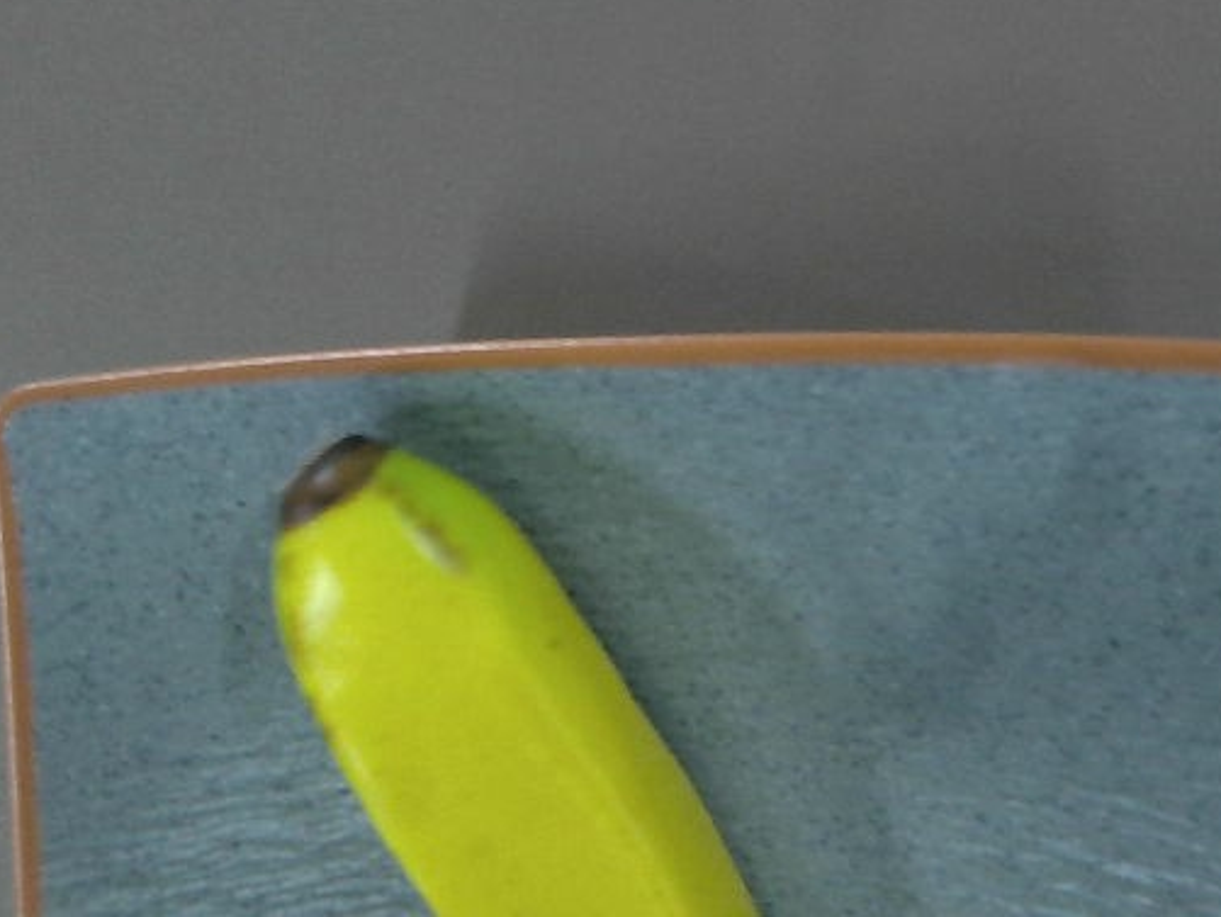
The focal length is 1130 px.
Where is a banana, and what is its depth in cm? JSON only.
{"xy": [494, 745], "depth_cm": 16.5}
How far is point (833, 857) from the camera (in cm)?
19.2
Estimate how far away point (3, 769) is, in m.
0.25
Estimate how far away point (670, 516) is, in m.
0.18
